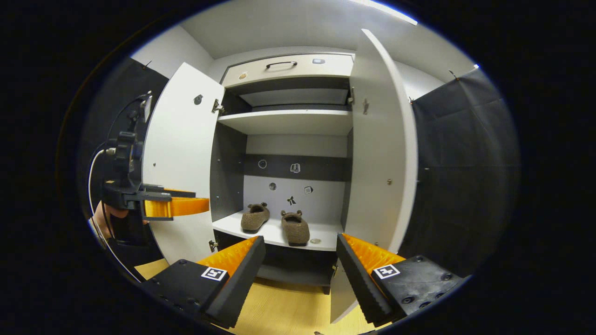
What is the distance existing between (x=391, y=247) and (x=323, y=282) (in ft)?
1.38

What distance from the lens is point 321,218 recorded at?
663mm

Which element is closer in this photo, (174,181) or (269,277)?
(174,181)

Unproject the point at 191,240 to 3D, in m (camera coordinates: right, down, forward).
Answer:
(-0.348, 0.251, 0.333)

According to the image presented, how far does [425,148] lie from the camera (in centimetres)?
72.0

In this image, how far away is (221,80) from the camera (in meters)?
0.46

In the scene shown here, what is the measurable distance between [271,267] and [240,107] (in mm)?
820

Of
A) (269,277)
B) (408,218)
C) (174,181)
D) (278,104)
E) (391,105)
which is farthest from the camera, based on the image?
(278,104)

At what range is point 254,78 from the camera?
0.45m

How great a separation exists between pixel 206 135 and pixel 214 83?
0.24 meters

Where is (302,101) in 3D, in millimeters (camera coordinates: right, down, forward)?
(19, -392, 662)

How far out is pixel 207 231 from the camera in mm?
423

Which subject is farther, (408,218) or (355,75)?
(355,75)

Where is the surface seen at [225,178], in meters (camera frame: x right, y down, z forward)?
(-0.313, 0.036, 0.578)

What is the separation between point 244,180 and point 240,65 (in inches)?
25.65

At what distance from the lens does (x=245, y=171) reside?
73.3cm

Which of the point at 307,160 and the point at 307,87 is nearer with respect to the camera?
the point at 307,87

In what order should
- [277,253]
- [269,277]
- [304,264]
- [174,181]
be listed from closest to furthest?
[174,181], [269,277], [304,264], [277,253]

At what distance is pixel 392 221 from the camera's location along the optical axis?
14.1 cm

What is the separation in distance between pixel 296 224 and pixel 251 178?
0.43m

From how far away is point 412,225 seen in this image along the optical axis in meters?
0.71

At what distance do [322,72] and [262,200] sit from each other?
69.4 centimetres

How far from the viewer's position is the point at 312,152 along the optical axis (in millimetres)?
682
